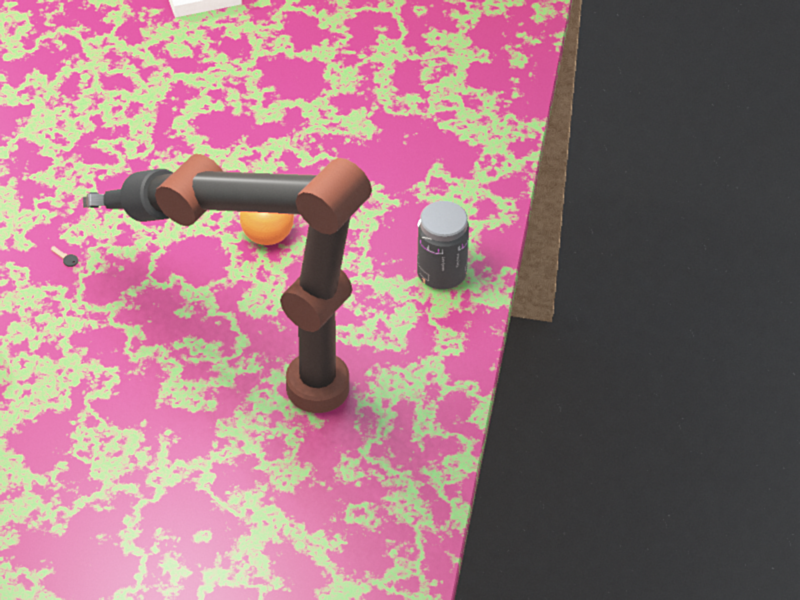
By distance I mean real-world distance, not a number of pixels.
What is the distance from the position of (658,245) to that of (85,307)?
4.925 feet

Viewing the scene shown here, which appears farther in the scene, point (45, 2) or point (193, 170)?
point (45, 2)

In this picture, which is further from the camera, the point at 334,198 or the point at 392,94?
the point at 392,94

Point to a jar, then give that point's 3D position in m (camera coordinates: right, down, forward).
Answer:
(442,245), at (0.058, -0.074, 3.691)

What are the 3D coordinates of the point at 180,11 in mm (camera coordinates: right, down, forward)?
(-331, -435, 4097)

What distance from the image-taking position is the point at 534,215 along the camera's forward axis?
15.120 feet

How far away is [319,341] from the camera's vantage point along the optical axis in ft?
11.596

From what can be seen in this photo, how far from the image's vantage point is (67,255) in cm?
379.4

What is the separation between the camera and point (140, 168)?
12.813 ft

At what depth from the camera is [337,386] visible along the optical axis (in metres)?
3.613

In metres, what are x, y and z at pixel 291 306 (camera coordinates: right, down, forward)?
(-0.139, 0.008, 3.485)

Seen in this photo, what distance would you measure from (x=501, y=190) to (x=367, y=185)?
59.5cm

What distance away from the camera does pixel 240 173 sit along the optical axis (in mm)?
3422

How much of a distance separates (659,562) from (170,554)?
1.247 m

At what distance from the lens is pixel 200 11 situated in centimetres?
410.9

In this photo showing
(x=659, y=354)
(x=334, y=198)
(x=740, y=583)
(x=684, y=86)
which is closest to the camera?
(x=334, y=198)

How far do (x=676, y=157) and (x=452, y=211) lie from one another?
1.446 m

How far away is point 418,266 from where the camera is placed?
376.0 centimetres
